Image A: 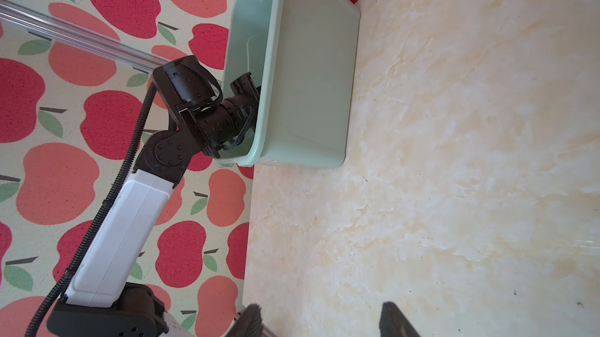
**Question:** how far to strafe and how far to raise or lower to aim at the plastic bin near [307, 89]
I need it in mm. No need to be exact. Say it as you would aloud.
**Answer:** Fifteen millimetres to the left, thirty-nine millimetres up.

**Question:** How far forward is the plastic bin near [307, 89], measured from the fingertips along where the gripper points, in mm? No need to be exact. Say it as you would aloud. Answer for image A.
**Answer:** Three hundred fifty-one millimetres.

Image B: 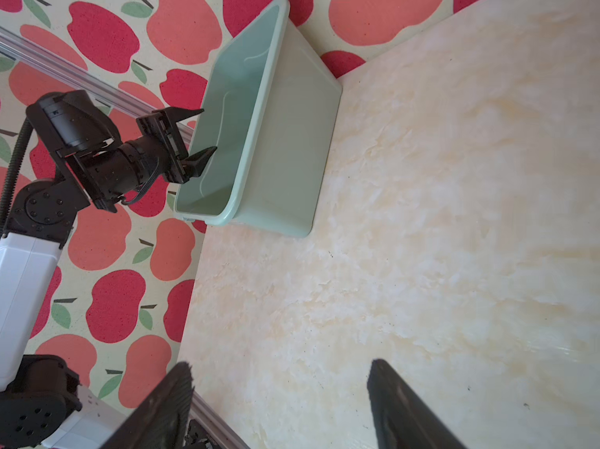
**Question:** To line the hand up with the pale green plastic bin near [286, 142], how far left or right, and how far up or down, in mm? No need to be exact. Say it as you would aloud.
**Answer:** Sixteen millimetres to the right, five millimetres up.

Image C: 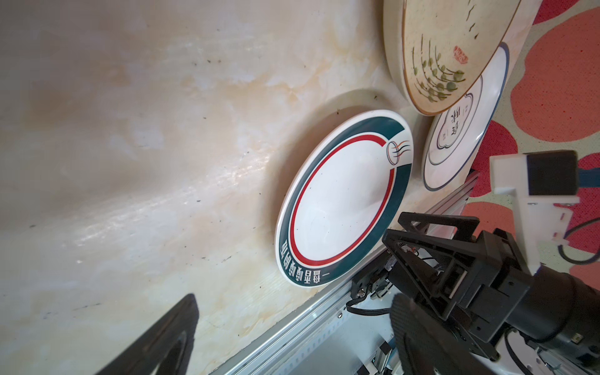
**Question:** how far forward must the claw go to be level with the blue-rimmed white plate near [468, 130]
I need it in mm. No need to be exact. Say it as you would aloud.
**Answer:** Two hundred fifty-six millimetres.

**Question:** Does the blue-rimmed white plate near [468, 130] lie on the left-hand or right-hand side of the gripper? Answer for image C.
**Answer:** Right.

